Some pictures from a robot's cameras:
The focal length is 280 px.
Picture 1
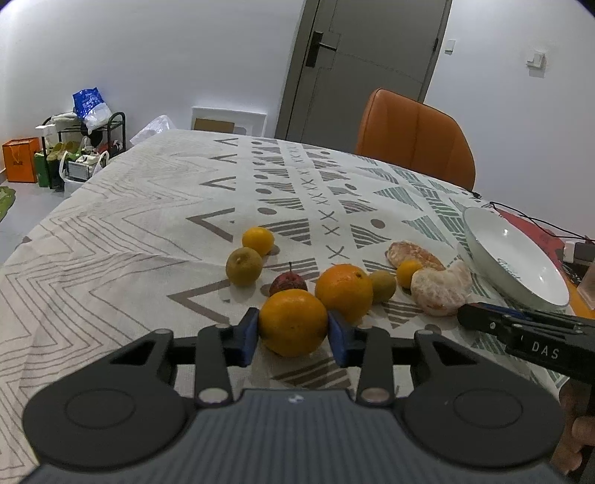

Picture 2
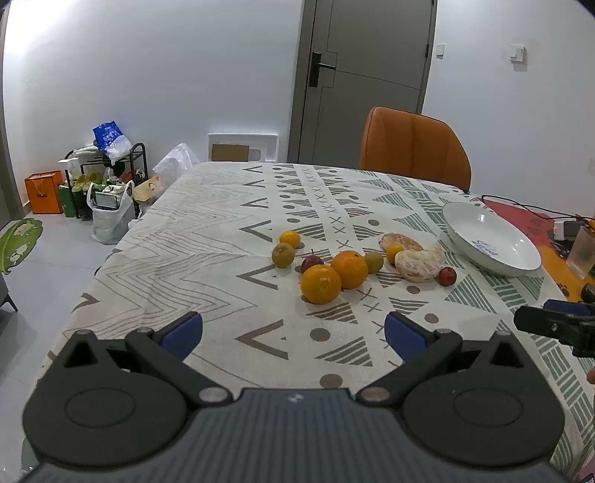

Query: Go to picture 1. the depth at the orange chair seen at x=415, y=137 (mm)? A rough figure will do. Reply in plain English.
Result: Roughly 771mm.
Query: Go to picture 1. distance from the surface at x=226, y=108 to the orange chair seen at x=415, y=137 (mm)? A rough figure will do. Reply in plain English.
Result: Somewhere around 1170mm.
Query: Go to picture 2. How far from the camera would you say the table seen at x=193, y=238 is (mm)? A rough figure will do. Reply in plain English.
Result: 337mm from the camera.
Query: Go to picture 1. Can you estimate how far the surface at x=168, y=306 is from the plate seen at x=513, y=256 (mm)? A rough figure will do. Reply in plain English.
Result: Straight line: 457mm.
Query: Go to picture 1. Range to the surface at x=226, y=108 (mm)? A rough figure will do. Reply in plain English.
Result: Around 1477mm.
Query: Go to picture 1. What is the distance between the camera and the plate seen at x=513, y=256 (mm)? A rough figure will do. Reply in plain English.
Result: Its depth is about 335mm.
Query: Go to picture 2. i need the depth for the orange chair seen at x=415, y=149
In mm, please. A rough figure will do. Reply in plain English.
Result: The depth is 881mm.
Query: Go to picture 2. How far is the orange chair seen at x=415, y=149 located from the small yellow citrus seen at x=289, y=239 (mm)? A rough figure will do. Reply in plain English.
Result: Roughly 776mm in a straight line.
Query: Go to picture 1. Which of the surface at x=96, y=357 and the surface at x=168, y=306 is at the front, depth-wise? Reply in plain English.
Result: The surface at x=96, y=357 is closest.
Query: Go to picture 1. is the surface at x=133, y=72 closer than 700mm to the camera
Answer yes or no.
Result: no
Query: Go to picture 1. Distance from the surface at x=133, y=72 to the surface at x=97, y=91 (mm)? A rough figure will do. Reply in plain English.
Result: Looks like 285mm.
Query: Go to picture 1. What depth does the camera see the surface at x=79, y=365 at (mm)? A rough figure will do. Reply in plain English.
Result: Maybe 111mm.
